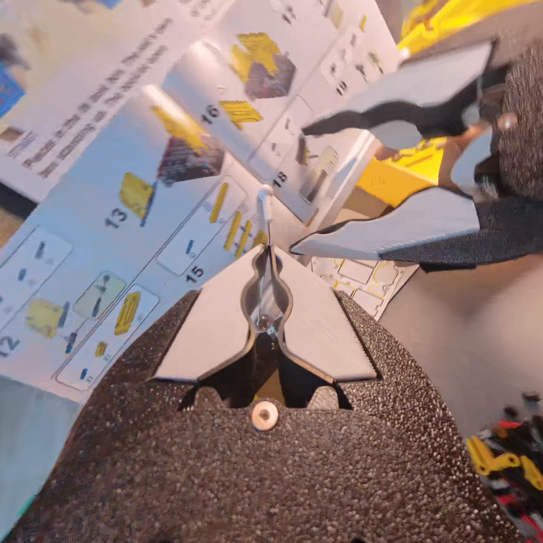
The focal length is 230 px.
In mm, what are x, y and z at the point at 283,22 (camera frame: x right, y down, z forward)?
(7, -159, 145)

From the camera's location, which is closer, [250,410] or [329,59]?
[250,410]

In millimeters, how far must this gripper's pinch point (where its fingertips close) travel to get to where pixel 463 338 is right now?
223

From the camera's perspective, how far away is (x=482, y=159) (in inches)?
3.69

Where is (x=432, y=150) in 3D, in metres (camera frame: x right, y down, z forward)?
(0.236, -0.178, 0.334)

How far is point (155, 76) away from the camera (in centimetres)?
13.4

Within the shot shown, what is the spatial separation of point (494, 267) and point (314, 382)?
0.937 feet

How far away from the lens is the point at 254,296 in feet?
0.336

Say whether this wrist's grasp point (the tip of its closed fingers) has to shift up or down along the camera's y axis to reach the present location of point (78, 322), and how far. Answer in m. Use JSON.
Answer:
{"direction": "down", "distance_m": 0.043}

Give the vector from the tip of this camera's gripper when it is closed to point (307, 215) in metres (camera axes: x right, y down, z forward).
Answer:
(0.028, -0.029, 0.023)

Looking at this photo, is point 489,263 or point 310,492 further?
point 489,263

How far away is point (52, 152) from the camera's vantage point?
127 millimetres

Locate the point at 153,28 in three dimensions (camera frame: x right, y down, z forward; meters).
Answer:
(-0.068, -0.140, 0.131)

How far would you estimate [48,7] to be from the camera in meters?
0.117

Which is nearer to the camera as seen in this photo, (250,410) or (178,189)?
(250,410)

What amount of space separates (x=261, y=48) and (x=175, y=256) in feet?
0.467

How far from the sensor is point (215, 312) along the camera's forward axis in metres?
0.086

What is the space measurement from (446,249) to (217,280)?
10.1cm

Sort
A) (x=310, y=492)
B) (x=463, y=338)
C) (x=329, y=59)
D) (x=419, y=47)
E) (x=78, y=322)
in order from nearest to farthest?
(x=310, y=492), (x=78, y=322), (x=329, y=59), (x=463, y=338), (x=419, y=47)

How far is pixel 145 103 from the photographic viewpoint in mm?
125

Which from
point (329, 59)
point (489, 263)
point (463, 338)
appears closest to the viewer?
point (489, 263)

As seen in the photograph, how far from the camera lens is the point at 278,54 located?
148 millimetres

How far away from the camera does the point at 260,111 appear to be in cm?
14.9

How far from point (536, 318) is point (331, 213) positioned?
0.716 ft

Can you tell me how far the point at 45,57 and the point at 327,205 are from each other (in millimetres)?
182

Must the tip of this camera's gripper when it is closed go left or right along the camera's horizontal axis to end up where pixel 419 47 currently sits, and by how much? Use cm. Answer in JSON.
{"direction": "right", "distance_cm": 21.9}
